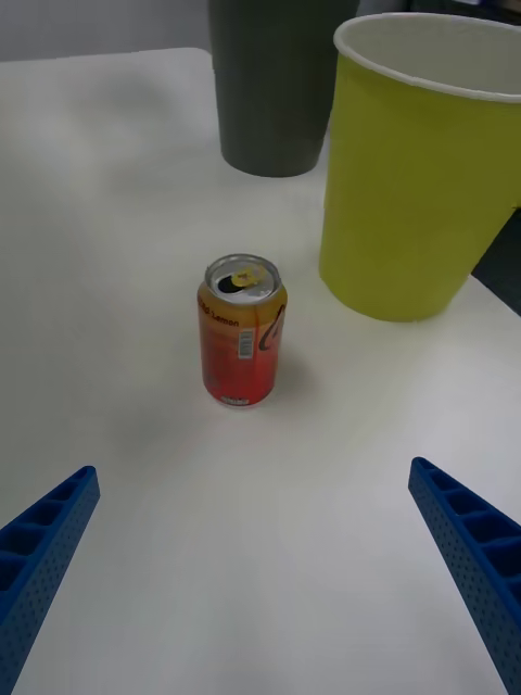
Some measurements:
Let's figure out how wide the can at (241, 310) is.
61 mm
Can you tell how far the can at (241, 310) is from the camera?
291 mm
